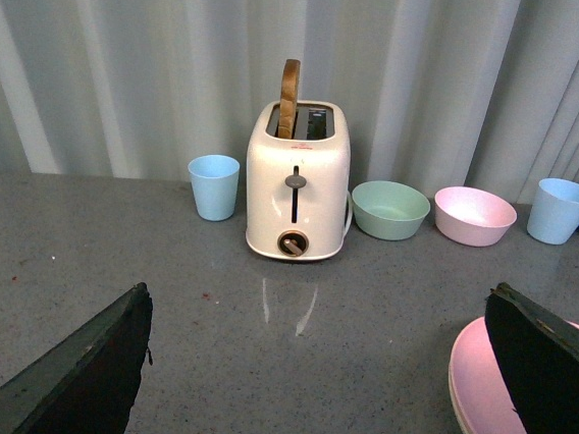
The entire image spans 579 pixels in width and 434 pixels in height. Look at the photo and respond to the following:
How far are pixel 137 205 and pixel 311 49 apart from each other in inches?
15.11

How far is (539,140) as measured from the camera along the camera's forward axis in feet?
2.192

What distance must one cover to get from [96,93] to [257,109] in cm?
26.8

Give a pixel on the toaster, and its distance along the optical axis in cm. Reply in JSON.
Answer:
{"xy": [298, 193], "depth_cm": 48.7}

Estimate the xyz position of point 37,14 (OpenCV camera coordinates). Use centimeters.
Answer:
(-40.0, -32.1, 62.7)

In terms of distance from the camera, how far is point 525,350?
87 mm

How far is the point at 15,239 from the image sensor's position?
587mm

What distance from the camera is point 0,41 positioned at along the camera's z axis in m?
0.624

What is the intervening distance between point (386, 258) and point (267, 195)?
208mm

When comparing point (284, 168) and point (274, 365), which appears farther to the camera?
point (284, 168)

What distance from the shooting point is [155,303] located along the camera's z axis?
490mm

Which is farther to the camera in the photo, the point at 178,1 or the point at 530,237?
the point at 530,237

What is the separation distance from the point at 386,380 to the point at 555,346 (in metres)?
0.365

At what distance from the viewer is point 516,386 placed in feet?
0.297

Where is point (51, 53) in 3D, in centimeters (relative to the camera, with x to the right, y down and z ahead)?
(-39.8, -27.3, 66.2)

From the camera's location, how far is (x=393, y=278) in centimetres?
55.1

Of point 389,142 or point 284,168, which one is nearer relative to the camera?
point 284,168

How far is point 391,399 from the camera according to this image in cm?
39.5
